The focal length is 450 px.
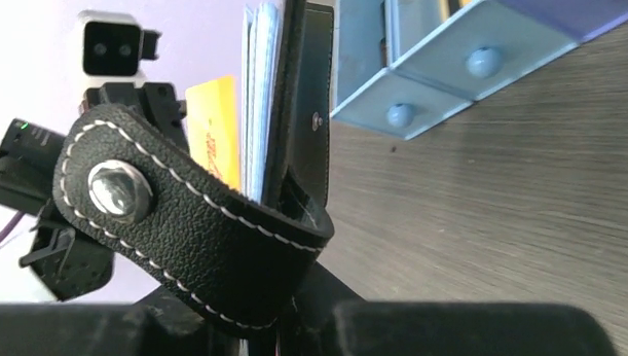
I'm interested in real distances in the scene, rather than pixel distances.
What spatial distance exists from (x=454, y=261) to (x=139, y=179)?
283 millimetres

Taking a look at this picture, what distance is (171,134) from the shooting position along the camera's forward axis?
281 millimetres

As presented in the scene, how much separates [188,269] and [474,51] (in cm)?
25.5

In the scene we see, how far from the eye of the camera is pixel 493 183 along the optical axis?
0.299 m

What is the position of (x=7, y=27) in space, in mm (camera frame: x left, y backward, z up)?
(475, -640, 234)

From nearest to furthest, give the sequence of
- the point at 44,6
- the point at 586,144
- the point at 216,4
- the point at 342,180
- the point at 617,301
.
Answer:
1. the point at 617,301
2. the point at 586,144
3. the point at 342,180
4. the point at 44,6
5. the point at 216,4

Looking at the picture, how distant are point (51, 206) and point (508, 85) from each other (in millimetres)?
351

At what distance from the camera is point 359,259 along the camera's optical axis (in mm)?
406

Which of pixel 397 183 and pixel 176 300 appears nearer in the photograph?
pixel 176 300

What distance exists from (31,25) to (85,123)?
0.755m

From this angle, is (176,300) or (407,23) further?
(407,23)

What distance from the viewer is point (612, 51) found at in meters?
0.253

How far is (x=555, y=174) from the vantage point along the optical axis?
0.264 m

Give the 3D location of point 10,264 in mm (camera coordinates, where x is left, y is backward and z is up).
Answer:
(266, -361, -76)

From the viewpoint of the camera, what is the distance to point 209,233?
6.2 cm

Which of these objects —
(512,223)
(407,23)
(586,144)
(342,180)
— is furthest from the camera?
(342,180)

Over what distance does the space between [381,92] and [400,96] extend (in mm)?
15

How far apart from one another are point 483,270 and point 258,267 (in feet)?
0.844

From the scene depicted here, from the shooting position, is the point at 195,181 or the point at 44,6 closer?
the point at 195,181

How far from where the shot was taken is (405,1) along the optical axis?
0.313 metres

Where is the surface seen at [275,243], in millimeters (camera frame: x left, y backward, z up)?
(6, -65, -10)

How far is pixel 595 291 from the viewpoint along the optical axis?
0.231m

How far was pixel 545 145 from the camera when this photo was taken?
0.900ft
